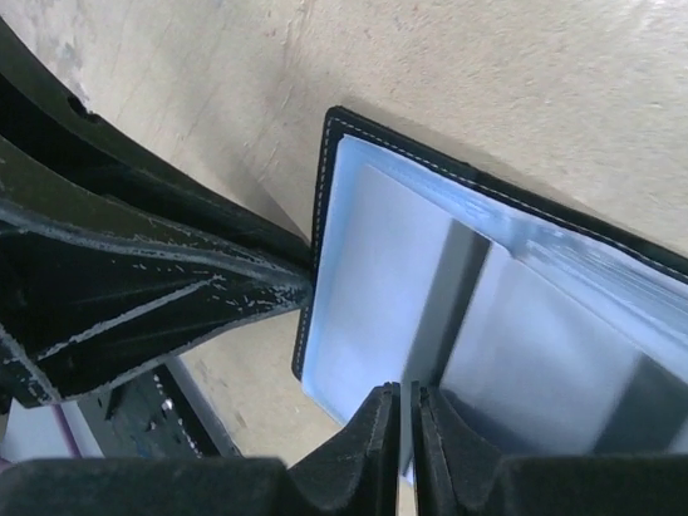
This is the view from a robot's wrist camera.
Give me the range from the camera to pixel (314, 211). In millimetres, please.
182
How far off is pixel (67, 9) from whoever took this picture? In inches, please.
12.4
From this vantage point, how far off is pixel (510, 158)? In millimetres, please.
130
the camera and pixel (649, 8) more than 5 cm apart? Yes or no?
yes
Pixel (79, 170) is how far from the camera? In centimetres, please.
15.5
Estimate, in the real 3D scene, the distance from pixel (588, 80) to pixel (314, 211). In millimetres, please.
96
